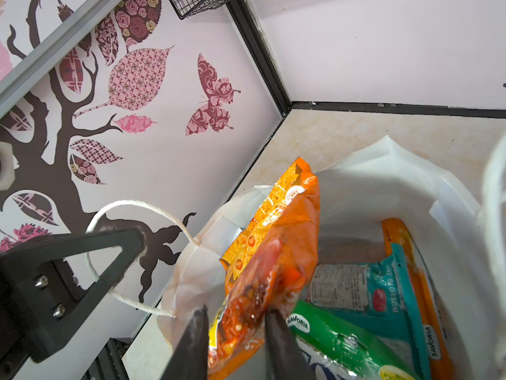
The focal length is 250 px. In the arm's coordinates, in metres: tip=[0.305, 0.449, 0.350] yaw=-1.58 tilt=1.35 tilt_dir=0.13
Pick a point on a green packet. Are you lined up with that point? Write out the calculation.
Green packet: pixel (365, 379)
Spot straight below the gripper: (231, 320)
Error right in the image ~ 0.023 m
Error up in the image ~ 0.002 m
Image right, in the arm's axes = (cos(yaw), sin(yaw)) = (cos(-1.58), sin(-1.58)) = (-0.009, -1.000)
Image up, in the arm's axes = (-sin(yaw), cos(yaw)) = (1.000, -0.009)
Move = error right * image right + error up * image up = 0.023 * (-0.009, -1.000) + 0.002 * (1.000, -0.009) = (0.002, -0.023) m
New position = tip + move = (0.305, 0.449) + (0.002, -0.023) = (0.307, 0.426) m
Length of the move = sqrt(0.002**2 + (-0.023)**2) = 0.023 m
Lined up (within 0.02 m)? 0.023 >= 0.02, so no
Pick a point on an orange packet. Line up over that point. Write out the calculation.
Orange packet: pixel (397, 234)
Spot straight below the gripper: (231, 320)
Error right in the image ~ 0.087 m
Error up in the image ~ 0.116 m
Image right, in the arm's axes = (cos(yaw), sin(yaw)) = (cos(-1.58), sin(-1.58)) = (-0.009, -1.000)
Image up, in the arm's axes = (-sin(yaw), cos(yaw)) = (1.000, -0.009)
Move = error right * image right + error up * image up = 0.087 * (-0.009, -1.000) + 0.116 * (1.000, -0.009) = (0.115, -0.088) m
New position = tip + move = (0.305, 0.449) + (0.115, -0.088) = (0.420, 0.361) m
Length of the move = sqrt(0.115**2 + (-0.088)**2) = 0.145 m
Lined up to begin with (within 0.02 m)? 0.145 >= 0.02, so no
